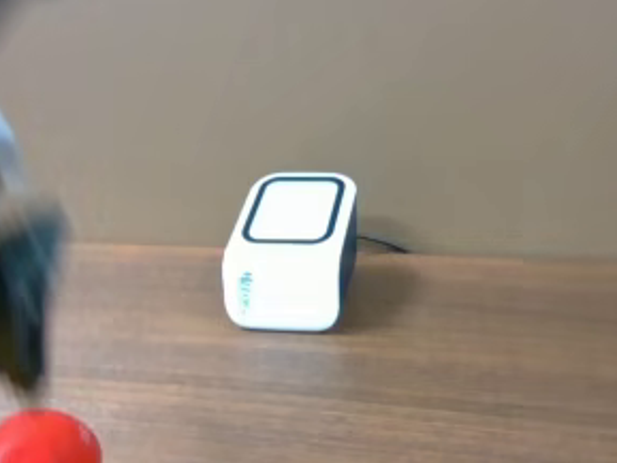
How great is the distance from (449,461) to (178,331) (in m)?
0.252

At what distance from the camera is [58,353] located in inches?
20.86

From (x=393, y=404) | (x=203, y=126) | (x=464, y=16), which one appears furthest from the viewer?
(x=203, y=126)

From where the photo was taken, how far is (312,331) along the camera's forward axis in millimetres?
523

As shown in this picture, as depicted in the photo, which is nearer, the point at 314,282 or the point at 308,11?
the point at 314,282

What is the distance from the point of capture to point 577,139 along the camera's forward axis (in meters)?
0.563

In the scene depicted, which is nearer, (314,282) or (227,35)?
(314,282)

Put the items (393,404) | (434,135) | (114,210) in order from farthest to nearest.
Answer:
1. (114,210)
2. (434,135)
3. (393,404)

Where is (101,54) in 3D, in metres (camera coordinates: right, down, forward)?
(-0.185, -0.160, 0.659)

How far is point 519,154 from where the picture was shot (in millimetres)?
581

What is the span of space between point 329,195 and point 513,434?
0.249m

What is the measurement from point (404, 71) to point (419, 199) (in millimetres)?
114

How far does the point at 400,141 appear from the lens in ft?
1.995

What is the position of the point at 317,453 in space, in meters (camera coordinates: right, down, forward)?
(0.006, 0.127, 0.392)

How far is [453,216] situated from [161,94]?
0.289 metres

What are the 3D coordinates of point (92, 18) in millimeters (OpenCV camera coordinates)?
(-189, -189, 647)

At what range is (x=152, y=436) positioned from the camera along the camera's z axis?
16.69 inches

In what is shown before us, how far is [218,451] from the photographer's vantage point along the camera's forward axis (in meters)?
0.404

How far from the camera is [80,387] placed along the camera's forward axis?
0.482 m

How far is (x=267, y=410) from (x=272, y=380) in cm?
3.3

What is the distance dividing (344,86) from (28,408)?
35.0 centimetres

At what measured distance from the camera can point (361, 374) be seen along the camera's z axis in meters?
0.463

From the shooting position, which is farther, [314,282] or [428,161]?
[428,161]
